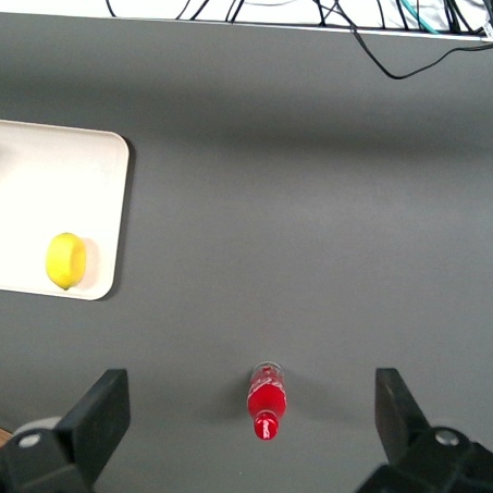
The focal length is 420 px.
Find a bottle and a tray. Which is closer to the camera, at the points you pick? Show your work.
Bottle: pixel (267, 403), depth ≈ 51.8 cm
Tray: pixel (31, 183), depth ≈ 67.5 cm
Comparison: 51.8 < 67.5
Closer: bottle
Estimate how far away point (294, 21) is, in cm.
68.9
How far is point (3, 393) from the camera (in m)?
0.659
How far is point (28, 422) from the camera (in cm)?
65.8
